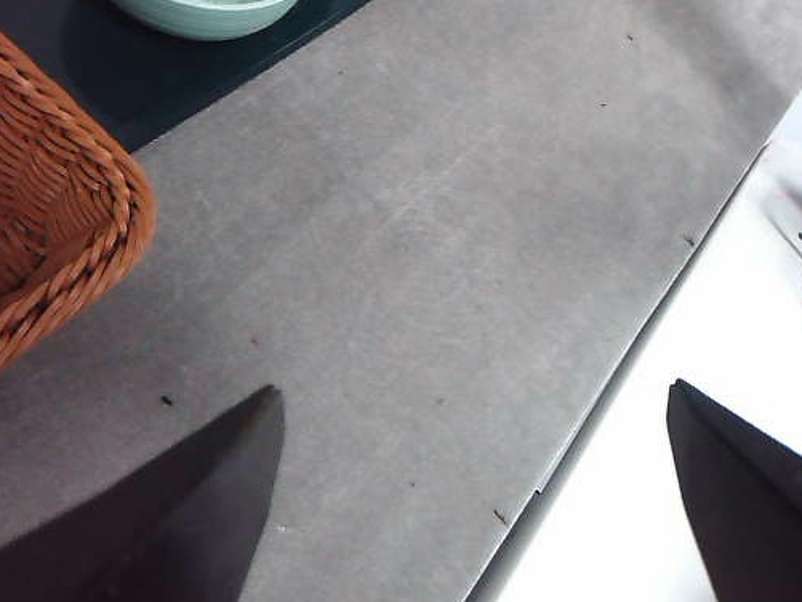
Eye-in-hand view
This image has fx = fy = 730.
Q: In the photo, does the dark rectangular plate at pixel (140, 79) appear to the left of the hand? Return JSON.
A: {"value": true}
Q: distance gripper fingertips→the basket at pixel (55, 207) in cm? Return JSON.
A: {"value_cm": 23.8}
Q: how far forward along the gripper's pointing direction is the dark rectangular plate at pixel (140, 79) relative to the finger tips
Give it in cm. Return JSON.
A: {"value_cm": 25.4}
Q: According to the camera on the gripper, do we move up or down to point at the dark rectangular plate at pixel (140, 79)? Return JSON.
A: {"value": "up"}
